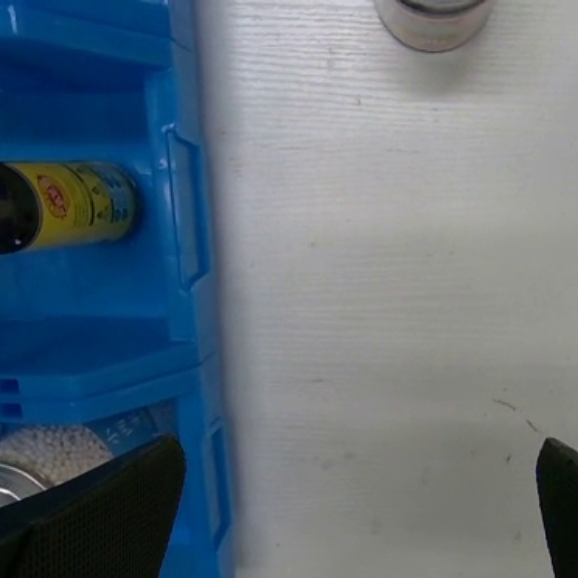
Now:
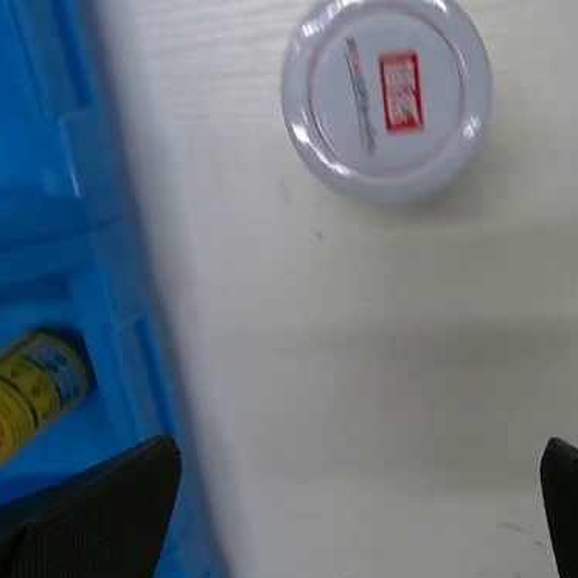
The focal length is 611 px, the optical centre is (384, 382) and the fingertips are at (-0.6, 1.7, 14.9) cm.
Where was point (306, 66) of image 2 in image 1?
out of view
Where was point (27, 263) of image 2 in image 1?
[119, 43]
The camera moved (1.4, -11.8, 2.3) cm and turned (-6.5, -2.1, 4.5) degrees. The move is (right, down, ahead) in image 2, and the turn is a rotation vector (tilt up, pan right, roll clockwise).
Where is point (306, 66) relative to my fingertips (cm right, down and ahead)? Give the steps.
In image 1: out of view, so can't triangulate
Estimated depth ≈ 17.2 cm
Right of the camera = (x - centre x) * depth / focal length = (306 - 384) * 17.2 / 611 = -2.2 cm
Down from the camera = (y - centre y) * depth / focal length = (66 - 382) * 17.2 / 611 = -8.9 cm
Offset = (right, down, depth) - fingertips = (-2.2, -8.9, 17.2) - (-0.6, 1.7, 14.9) = (-1.6, -10.6, 2.3) cm
Between the fingers? no
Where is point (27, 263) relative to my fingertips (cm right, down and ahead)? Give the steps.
In image 1: (119, 43)
Lens distortion: small
With the camera's turn undone = (119, 43) rotated by (6.5, 2.1, -4.5) degrees = (98, -24)
Disparity in y = -24 - 263 = -287 px
Pixels from centre = -24 - 382 = -406 px
Depth = (focal length * move down - pixels from centre * move ahead) / disparity = (611 * (-11.8) - (-406) * 2.3) / (-287) = (-7209.8 - (-933.8)) / (-287) = -6276 / (-287) = 21.9 cm
Right of the camera ≈ -13.0 cm
Down from the camera ≈ -4.3 cm
Offset = (right, down, depth) - fingertips = (-13.0, -4.3, 21.9) - (-0.6, 1.7, 14.9) = (-12.4, -6.0, 7.0) cm
Between the fingers? no
